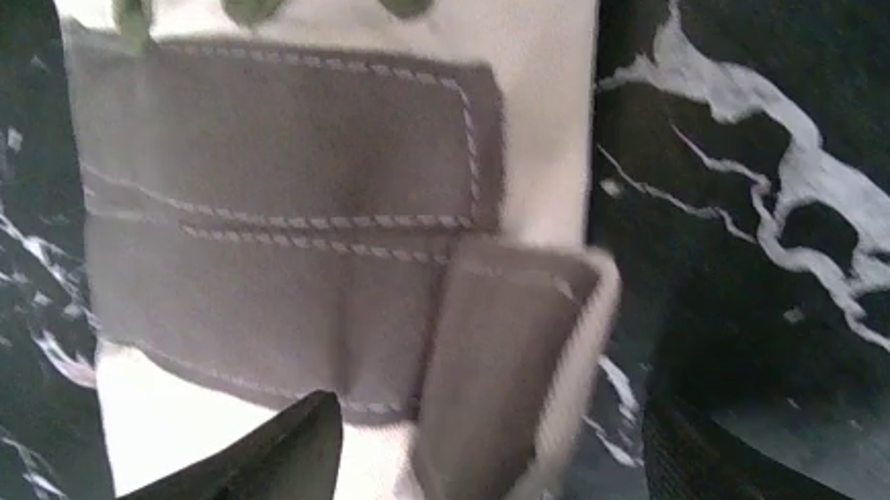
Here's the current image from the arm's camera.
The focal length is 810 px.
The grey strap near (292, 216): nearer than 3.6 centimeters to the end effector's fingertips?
no

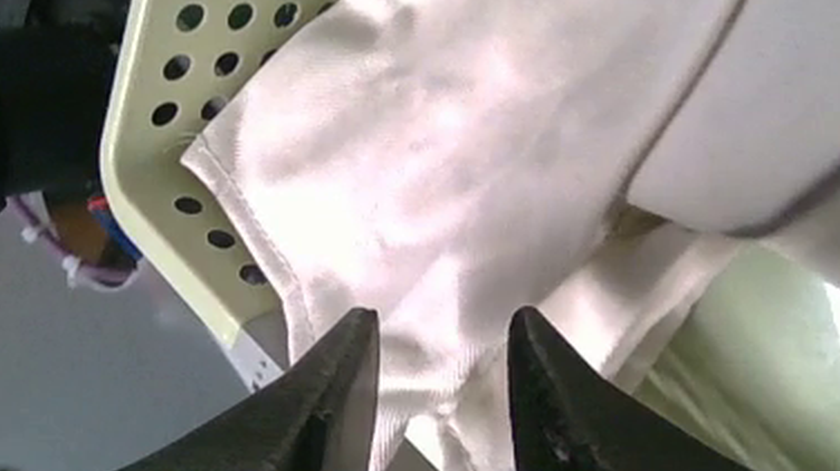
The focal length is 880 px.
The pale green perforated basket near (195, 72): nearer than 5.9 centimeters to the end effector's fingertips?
no

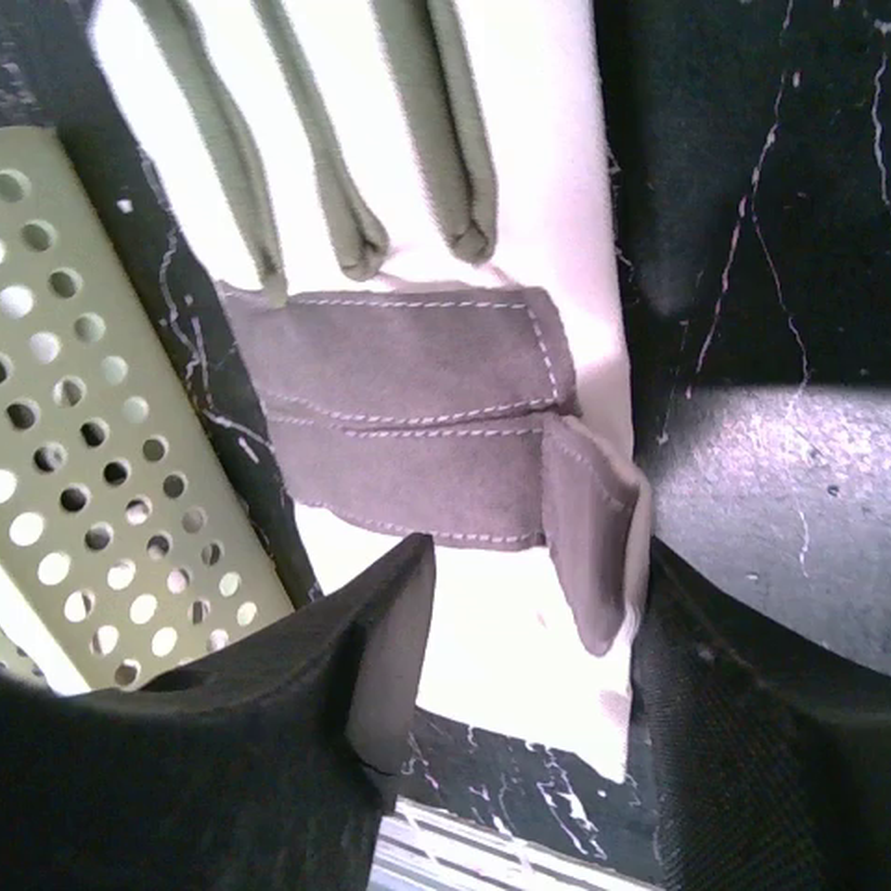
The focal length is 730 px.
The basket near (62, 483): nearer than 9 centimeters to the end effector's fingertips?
no

